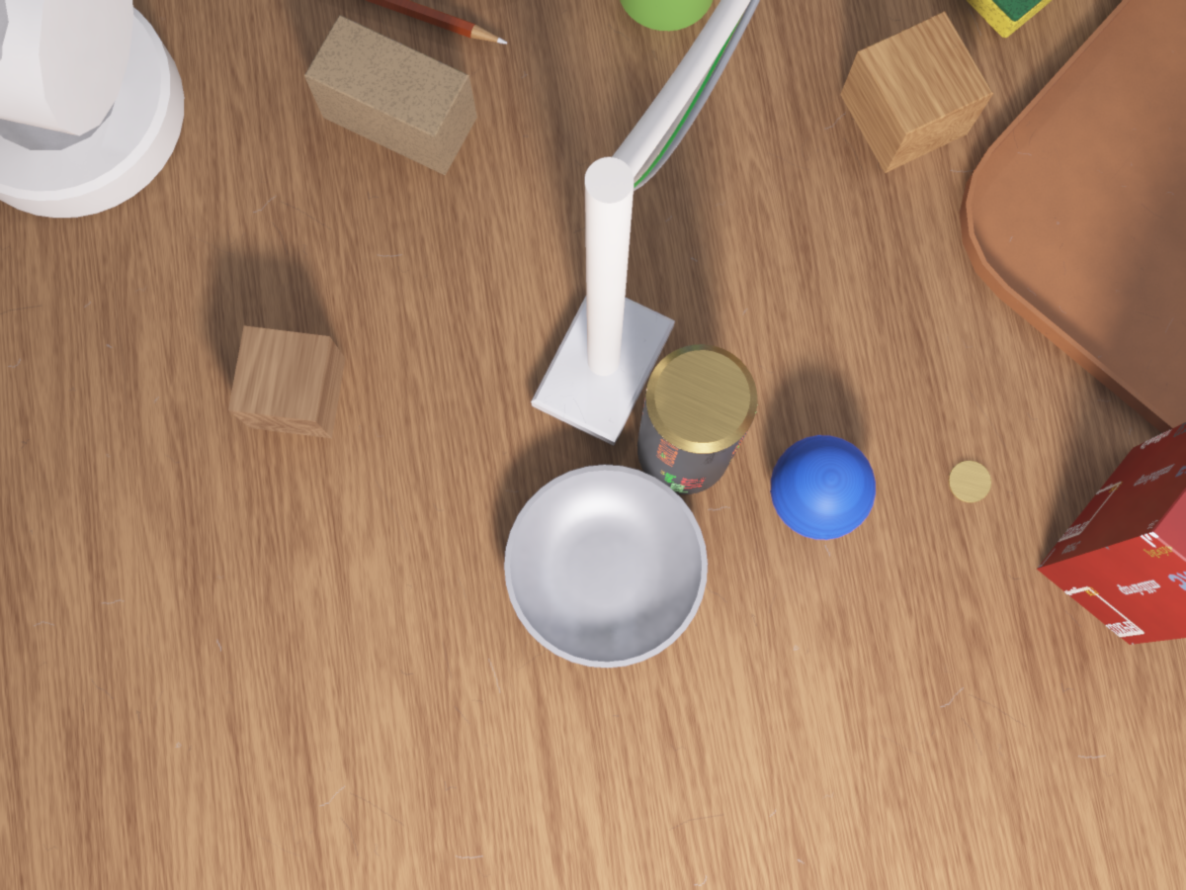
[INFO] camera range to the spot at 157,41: 0.782 m
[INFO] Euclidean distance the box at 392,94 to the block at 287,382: 0.171 m
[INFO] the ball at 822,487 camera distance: 0.709 m
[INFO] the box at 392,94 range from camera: 0.751 m
